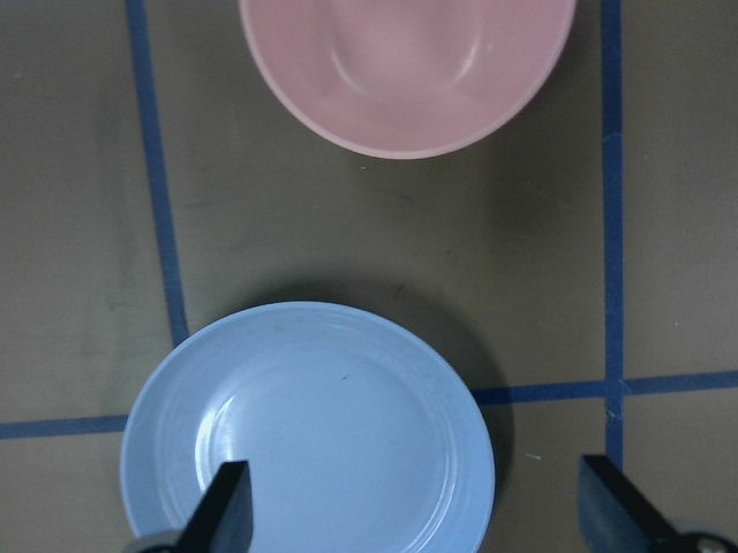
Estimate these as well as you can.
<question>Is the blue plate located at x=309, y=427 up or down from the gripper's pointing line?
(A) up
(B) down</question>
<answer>(B)</answer>
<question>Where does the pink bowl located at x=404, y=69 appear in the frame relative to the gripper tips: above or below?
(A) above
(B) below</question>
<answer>(A)</answer>
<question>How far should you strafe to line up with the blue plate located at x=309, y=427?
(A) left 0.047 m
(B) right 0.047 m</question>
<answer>(A)</answer>
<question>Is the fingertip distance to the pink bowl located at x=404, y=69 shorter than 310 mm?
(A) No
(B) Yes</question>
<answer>(B)</answer>
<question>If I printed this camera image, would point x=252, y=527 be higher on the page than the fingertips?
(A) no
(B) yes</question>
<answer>(A)</answer>
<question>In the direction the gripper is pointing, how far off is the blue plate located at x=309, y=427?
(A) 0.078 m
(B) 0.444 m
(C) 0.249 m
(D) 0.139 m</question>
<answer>(D)</answer>
